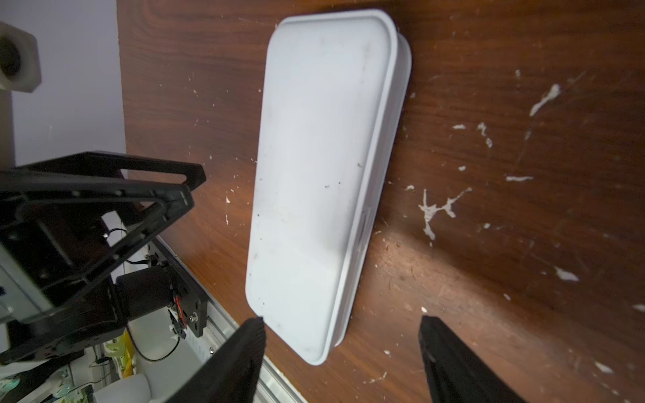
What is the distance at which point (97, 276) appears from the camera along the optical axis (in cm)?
13.0

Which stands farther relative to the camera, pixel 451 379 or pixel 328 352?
pixel 328 352

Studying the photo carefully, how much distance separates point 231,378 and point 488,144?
137mm

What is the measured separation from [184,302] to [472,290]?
37.6 centimetres

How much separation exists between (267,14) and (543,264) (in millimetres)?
240

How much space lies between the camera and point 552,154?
0.097m

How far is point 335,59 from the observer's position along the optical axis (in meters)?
0.118

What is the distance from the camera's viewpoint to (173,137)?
315mm

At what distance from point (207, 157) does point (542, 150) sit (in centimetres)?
29.2

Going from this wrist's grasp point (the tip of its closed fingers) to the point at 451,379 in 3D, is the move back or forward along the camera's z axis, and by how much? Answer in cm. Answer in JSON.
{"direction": "back", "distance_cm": 2.2}

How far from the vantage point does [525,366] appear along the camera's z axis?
11.0 centimetres

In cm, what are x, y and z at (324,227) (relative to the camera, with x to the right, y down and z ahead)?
(-0.3, 1.4, 13.3)

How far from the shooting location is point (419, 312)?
0.137 metres

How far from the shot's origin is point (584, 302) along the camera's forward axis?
0.313 feet

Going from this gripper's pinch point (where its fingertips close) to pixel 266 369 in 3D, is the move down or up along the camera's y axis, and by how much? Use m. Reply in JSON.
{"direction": "down", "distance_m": 0.115}

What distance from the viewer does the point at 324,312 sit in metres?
0.140

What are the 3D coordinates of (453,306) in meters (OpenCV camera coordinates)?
(0.068, 0.054, 0.126)

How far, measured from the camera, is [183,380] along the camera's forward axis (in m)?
0.392

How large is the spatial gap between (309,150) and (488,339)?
0.442 feet

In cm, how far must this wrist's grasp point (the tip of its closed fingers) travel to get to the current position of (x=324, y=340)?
5.9

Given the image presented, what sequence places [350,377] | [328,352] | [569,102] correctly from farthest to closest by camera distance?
[350,377], [328,352], [569,102]

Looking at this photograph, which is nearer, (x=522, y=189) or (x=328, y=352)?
(x=522, y=189)

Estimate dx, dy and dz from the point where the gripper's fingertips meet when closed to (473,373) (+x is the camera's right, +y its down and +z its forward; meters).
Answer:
(0.040, -0.005, -0.031)

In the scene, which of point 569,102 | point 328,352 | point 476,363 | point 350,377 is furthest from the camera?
point 350,377

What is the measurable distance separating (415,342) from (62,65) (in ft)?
2.177

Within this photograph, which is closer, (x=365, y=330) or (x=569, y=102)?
(x=569, y=102)

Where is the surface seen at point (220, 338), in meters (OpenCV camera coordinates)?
(-0.146, 0.168, 0.299)
